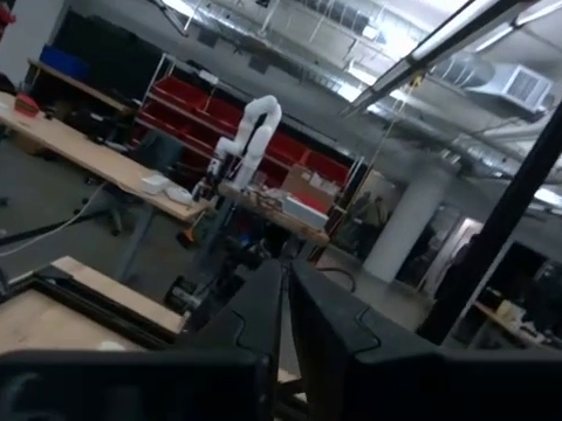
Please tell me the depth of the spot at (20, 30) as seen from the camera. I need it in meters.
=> ~4.05 metres
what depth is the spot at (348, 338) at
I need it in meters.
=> ~0.06 metres
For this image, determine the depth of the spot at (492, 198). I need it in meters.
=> ~5.03 metres
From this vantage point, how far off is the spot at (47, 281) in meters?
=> ~0.73 metres
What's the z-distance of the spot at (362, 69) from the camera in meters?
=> ~4.59 metres
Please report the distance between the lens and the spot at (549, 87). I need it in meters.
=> ~3.54 metres
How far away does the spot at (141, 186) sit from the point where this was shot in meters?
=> ~2.12 metres
